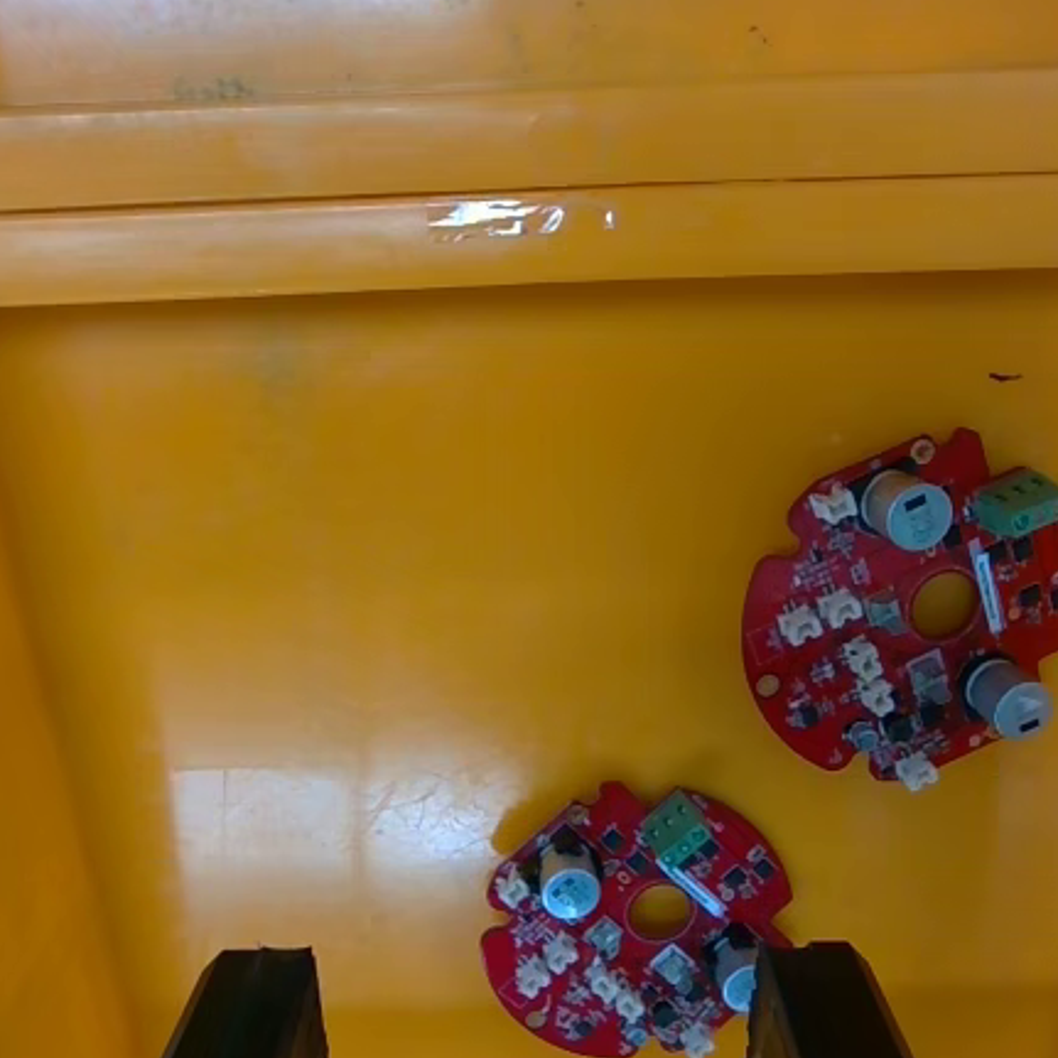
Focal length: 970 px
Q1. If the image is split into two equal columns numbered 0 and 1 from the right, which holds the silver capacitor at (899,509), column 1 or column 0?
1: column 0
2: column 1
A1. 1: column 0

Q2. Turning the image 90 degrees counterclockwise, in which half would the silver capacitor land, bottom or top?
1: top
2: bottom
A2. 1: top

